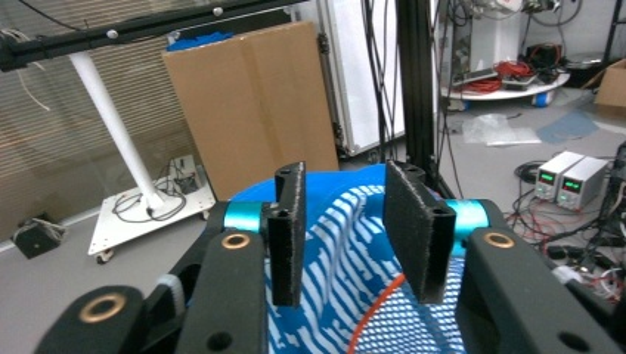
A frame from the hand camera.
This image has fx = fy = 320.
In terms of distance to the camera, between the spot at pixel (213, 199) and the spot at pixel (517, 65) the larger belongs to the spot at pixel (517, 65).
In terms of distance to the camera, between the spot at pixel (446, 145) and the spot at pixel (609, 289) the larger belongs to the spot at pixel (446, 145).
In terms of distance to the camera, between the spot at pixel (338, 134) and the spot at pixel (589, 71) the larger belongs to the spot at pixel (589, 71).
